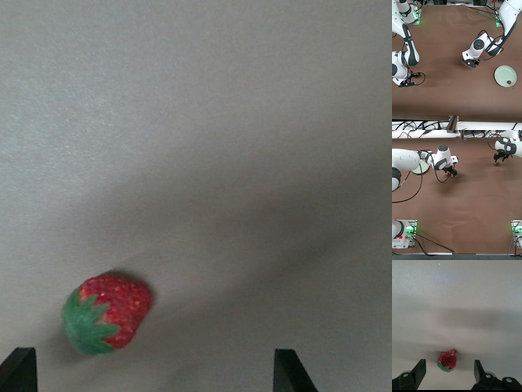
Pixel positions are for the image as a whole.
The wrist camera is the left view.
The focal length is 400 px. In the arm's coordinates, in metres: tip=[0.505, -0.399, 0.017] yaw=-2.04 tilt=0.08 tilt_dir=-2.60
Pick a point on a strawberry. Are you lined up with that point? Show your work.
Strawberry: pixel (108, 312)
Going straight down, the gripper lands at: (156, 332)
Gap right in the picture ≈ -0.019 m
Gap up in the picture ≈ 0.016 m
Picture right, in the arm's axes = (cos(yaw), sin(yaw)) = (cos(-2.04), sin(-2.04)) = (-0.452, -0.892)
Picture up, in the arm's axes = (-sin(yaw), cos(yaw)) = (0.892, -0.452)
Move = gap right × picture right + gap up × picture up = -0.019 × (-0.452, -0.892) + 0.016 × (0.892, -0.452) = (0.023, 0.010) m
Target = tip + move = (0.505, -0.399) + (0.023, 0.010) = (0.528, -0.389) m
Length of the move = √(0.023² + 0.010²) = 0.025 m
Lined up (within 0.02 m)? 0.025 ≥ 0.02, so no
